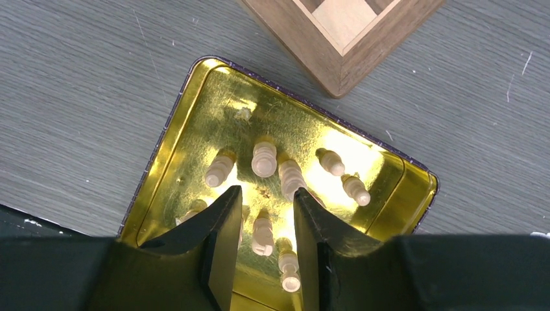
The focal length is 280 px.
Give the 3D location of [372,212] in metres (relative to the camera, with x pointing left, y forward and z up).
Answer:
(-0.084, 0.233, -0.044)

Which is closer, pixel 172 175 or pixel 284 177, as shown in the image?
pixel 284 177

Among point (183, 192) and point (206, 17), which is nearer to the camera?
point (206, 17)

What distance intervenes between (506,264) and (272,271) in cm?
23.0

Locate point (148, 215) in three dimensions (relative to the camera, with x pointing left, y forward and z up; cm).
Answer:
(10.1, 23.0, -4.7)

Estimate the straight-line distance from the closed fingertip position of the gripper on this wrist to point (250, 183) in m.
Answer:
0.077

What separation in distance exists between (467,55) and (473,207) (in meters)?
0.125

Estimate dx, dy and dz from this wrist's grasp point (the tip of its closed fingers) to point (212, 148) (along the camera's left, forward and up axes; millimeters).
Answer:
(43, 70, 26)

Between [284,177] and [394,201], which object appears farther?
[394,201]

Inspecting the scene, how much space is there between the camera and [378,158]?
222mm

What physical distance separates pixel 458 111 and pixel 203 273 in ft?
0.760

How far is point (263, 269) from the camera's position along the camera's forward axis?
0.796 feet

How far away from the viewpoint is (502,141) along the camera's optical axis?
22.4 cm

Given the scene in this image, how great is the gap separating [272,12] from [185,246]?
16.1cm

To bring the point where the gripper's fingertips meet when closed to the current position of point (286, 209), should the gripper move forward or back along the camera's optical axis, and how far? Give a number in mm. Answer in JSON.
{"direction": "forward", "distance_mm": 82}

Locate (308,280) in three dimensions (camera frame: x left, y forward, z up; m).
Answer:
(-0.012, 0.089, -0.039)

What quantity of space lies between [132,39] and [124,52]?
0.038ft

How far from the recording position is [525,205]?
236mm

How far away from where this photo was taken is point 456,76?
0.698 ft

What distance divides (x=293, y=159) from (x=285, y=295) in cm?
12.4

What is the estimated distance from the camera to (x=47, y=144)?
220 mm

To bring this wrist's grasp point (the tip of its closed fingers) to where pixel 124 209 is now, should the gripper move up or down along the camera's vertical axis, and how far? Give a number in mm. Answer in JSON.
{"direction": "down", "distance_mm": 24}

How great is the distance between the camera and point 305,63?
18.6 centimetres

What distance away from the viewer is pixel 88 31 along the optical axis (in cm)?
20.3

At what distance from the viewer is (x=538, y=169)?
0.752ft
